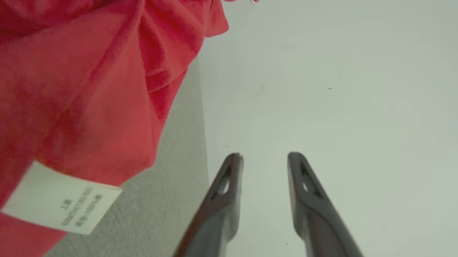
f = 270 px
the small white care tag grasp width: 3.1 centimetres
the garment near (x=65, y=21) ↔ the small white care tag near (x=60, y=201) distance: 6.4 centimetres
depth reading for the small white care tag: 9.5 centimetres
